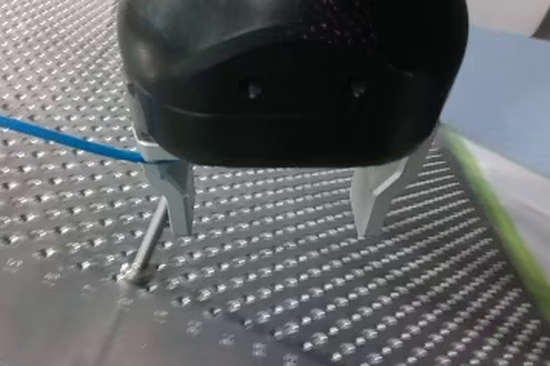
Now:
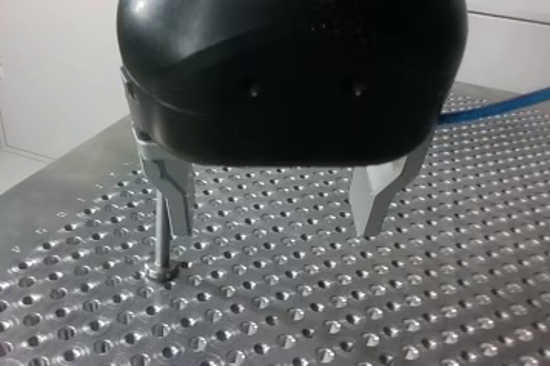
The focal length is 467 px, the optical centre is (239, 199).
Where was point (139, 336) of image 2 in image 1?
out of view
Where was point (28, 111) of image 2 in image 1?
out of view
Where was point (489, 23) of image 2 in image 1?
out of view
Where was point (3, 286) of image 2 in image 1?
out of view
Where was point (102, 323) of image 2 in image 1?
out of view
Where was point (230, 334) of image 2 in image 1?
out of view
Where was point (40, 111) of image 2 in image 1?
out of view
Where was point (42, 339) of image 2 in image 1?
out of view
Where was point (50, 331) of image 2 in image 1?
out of view
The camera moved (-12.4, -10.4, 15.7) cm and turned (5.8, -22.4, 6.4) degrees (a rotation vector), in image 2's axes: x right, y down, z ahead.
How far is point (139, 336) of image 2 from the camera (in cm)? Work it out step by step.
Match in image 1: out of view, so can't triangulate
Depth by eye ≈ 23.3 cm
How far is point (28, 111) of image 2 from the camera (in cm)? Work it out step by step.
Match in image 1: out of view, so can't triangulate
Depth by eye ≈ 157.3 cm
